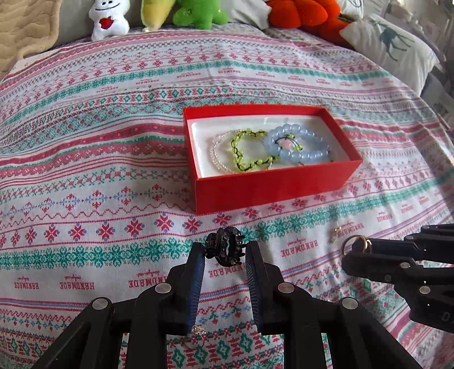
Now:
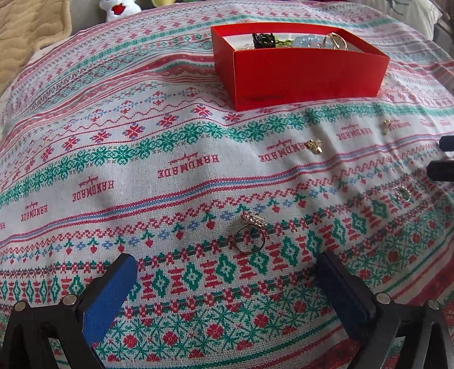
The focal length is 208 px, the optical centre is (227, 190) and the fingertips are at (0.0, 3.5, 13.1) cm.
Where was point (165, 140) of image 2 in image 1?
[133, 252]
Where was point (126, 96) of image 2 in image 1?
[97, 183]
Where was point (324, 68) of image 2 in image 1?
[287, 183]
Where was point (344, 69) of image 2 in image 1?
[307, 179]
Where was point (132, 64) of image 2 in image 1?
[104, 125]
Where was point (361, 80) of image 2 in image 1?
[323, 184]
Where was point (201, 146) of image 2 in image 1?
[162, 266]
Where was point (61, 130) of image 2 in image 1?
[39, 210]
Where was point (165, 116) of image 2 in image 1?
[132, 221]
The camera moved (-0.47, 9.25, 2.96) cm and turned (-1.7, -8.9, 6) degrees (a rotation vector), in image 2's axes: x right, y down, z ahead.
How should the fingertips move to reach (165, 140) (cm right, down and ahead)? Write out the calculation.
In image 1: (133, 252)
Lens distortion: too large to triangulate
Estimated depth ≈ 14.5 cm
Right of the camera ≈ -4.6 cm
Down from the camera ≈ -3.7 cm
Offset = (right, down, depth) - fingertips = (-4.6, -3.7, 14.5) - (0.0, 3.5, 13.1) = (-4.6, -7.2, 1.4) cm
Between the fingers? no
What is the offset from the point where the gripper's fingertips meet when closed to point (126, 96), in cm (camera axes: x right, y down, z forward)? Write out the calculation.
In image 1: (97, 183)
Lens distortion: too large to triangulate
Estimated depth ≈ 17.6 cm
Right of the camera ≈ -10.1 cm
Down from the camera ≈ -9.4 cm
Offset = (right, down, depth) - fingertips = (-10.1, -9.4, 17.6) - (0.0, 3.5, 13.1) = (-10.1, -12.9, 4.5) cm
Between the fingers? no
